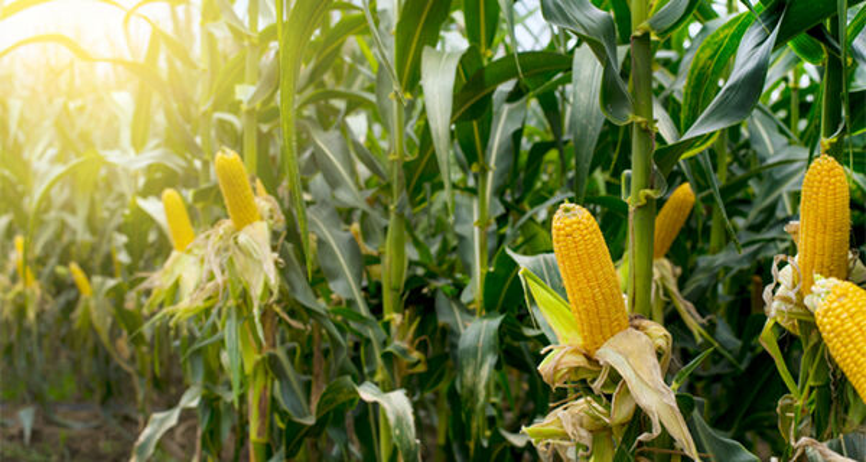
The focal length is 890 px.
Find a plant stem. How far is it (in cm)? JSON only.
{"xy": [394, 223], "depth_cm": 139.2}
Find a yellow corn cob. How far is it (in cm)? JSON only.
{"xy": [588, 276], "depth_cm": 90.0}
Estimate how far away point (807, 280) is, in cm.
92.2
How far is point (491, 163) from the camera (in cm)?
143.3
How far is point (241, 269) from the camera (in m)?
1.324
